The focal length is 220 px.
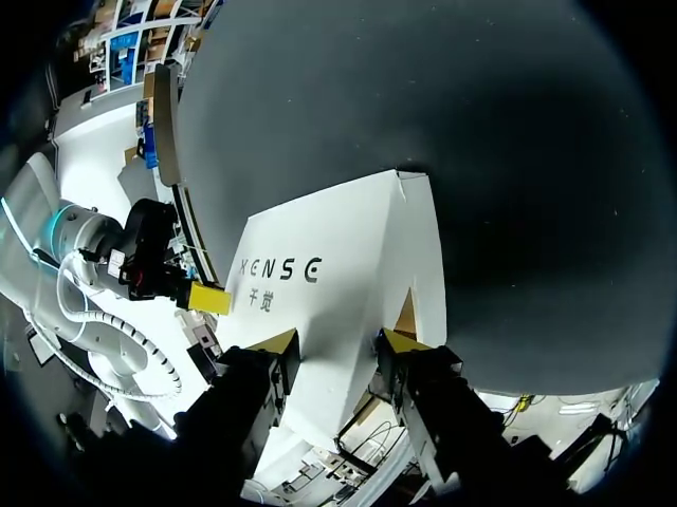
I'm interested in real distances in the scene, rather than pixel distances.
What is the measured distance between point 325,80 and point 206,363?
3470 millimetres

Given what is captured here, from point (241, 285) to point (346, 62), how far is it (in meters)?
0.231

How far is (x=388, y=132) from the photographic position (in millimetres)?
140

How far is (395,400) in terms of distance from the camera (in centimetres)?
8.0

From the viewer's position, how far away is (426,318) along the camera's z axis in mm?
136

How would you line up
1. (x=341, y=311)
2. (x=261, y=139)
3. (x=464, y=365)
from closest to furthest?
1. (x=341, y=311)
2. (x=464, y=365)
3. (x=261, y=139)

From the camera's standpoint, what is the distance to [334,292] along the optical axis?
0.124m

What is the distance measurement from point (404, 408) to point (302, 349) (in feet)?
0.253

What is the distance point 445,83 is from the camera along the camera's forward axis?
0.098m

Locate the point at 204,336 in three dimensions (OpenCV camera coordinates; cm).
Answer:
(-191.8, 115.9, 256.4)

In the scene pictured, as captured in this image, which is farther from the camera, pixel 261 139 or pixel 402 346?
pixel 261 139

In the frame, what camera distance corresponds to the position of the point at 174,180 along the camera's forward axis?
127.6cm

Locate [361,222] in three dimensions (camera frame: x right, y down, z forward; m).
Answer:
(0.011, -0.018, 0.124)

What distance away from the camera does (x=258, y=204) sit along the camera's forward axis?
0.295 metres

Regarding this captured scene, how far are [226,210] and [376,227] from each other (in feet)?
1.223

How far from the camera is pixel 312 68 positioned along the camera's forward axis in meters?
0.152

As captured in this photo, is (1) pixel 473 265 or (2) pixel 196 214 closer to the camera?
(1) pixel 473 265

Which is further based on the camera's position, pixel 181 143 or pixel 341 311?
pixel 181 143

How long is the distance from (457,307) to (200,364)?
3.444 metres

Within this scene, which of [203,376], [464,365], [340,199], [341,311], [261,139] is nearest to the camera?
[341,311]

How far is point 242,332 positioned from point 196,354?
3283mm

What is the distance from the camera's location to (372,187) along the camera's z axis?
0.127m

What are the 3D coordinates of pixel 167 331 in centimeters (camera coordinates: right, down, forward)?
(-247.3, 110.0, 233.1)
